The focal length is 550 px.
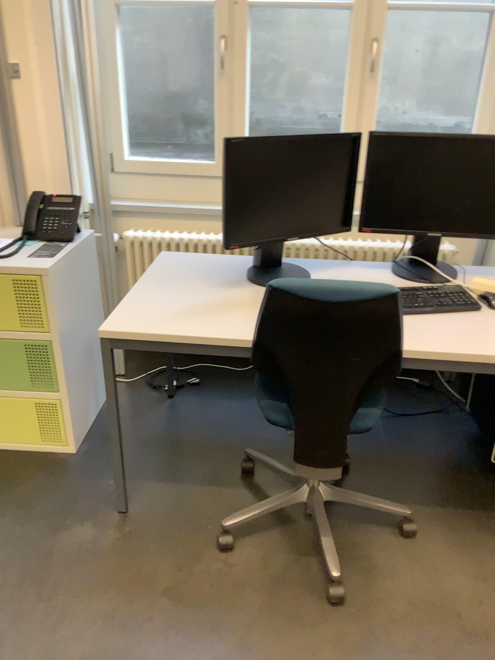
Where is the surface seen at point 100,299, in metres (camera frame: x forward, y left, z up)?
(2.51, 0.67, 0.11)

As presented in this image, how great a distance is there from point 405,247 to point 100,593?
186 centimetres

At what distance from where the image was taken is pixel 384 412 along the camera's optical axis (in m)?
2.57

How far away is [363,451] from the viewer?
7.53 ft

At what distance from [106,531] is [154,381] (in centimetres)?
96

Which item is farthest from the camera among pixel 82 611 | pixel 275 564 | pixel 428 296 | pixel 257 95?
pixel 257 95

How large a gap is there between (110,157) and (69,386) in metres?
1.27

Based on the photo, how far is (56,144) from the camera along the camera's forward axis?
91.4 inches

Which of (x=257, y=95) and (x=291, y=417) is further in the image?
(x=257, y=95)

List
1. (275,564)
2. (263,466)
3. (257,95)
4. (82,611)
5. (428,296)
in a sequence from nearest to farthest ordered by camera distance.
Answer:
(82,611)
(275,564)
(428,296)
(263,466)
(257,95)

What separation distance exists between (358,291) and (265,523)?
3.16ft

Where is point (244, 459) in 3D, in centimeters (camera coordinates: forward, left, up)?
(217, 1, -54)

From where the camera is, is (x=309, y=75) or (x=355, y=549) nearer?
(x=355, y=549)

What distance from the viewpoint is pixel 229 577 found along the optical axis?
1710 mm

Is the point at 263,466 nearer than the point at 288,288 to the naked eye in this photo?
No

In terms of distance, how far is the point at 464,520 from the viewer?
195 centimetres

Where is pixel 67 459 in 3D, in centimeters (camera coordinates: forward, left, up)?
(221, 73, -55)

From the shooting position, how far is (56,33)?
2230 mm

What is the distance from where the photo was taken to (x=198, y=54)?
4359 millimetres

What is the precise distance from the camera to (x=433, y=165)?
1949 millimetres

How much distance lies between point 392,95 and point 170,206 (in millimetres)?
2477

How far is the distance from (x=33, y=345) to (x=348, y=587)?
4.59 feet

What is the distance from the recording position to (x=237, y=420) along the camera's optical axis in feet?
8.15
